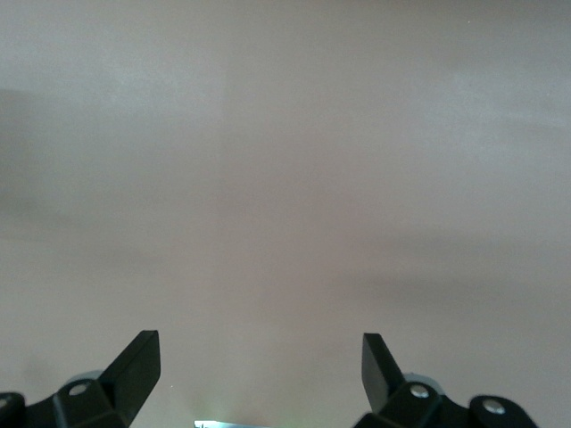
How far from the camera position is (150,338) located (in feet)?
0.46

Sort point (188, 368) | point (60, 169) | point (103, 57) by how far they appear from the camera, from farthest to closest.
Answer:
point (188, 368) > point (60, 169) > point (103, 57)

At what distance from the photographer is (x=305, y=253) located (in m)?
0.61

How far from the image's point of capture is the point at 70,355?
26.13 inches

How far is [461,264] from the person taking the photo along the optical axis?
1.990 ft

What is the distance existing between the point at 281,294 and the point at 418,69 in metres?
0.44

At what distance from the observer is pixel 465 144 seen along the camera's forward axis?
56.4 centimetres

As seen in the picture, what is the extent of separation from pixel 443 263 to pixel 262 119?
0.40 meters

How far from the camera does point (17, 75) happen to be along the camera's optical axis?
1.831 feet

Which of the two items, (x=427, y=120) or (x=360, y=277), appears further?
(x=360, y=277)

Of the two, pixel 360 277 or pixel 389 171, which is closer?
pixel 389 171

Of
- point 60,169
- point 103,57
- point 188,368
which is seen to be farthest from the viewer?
point 188,368

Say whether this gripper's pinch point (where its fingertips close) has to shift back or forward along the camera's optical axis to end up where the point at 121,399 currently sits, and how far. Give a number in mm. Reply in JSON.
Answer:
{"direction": "back", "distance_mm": 47}

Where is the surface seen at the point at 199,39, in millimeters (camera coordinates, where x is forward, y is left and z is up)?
(540, 139, 277)

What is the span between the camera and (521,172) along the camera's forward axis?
571 mm

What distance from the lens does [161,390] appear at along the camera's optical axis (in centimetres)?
67.6

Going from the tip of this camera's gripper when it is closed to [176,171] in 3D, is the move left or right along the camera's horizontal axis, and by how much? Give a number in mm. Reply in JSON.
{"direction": "left", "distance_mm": 178}

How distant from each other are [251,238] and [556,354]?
0.61m

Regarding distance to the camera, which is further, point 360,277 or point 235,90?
point 360,277

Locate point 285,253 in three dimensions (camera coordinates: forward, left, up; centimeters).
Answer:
(61.0, 0.3, -6.7)

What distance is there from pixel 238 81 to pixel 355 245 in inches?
13.25

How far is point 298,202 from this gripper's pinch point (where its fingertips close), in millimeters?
435

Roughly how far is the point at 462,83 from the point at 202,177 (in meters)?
0.45

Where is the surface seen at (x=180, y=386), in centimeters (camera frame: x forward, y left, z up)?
(67.2, 21.0, -33.6)

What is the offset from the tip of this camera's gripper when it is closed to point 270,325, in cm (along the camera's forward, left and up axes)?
(47.6, 2.1, -14.4)

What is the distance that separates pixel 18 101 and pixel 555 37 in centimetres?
86.2

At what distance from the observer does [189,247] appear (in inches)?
24.09
